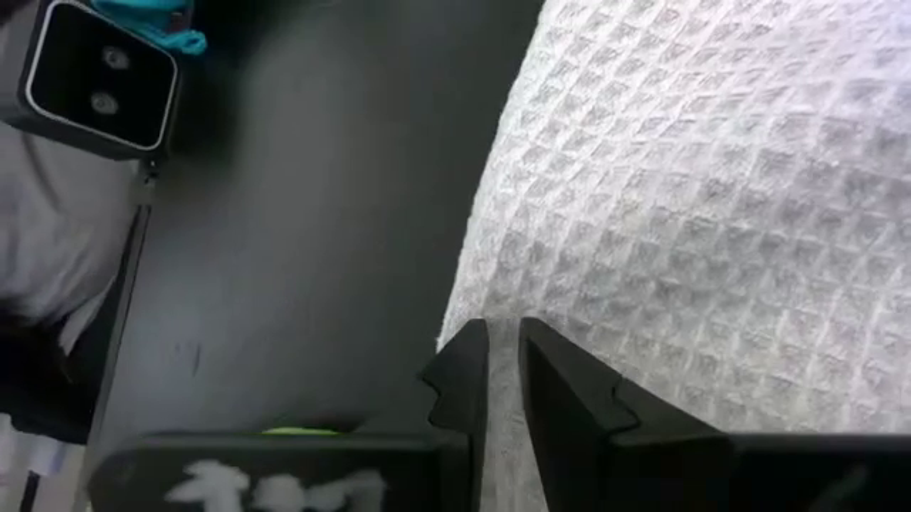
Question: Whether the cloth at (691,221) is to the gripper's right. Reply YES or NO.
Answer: YES.

